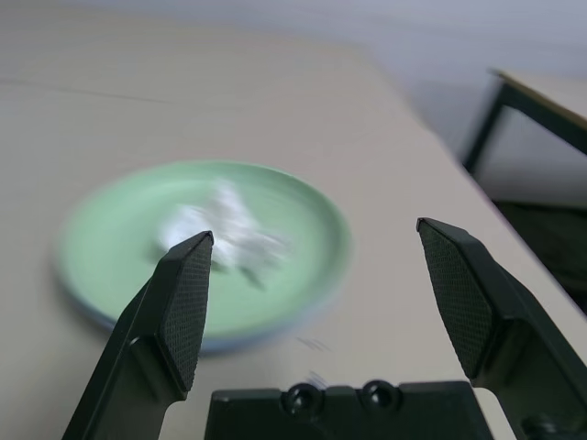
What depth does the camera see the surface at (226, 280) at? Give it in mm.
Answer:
Somewhere near 257 mm.
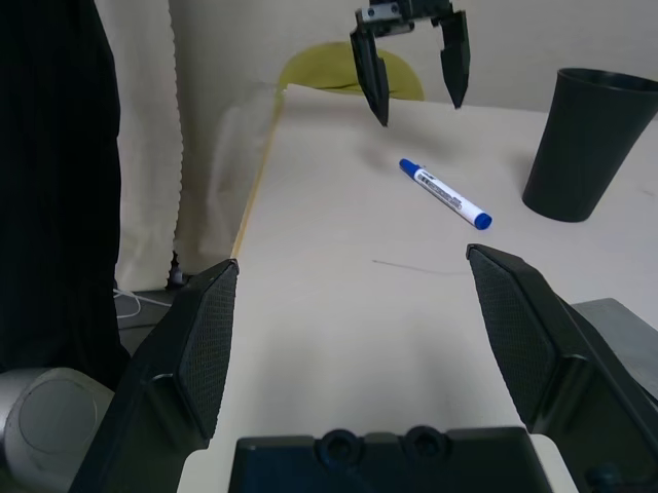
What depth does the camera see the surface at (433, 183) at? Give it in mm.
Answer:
Somewhere near 385 mm.
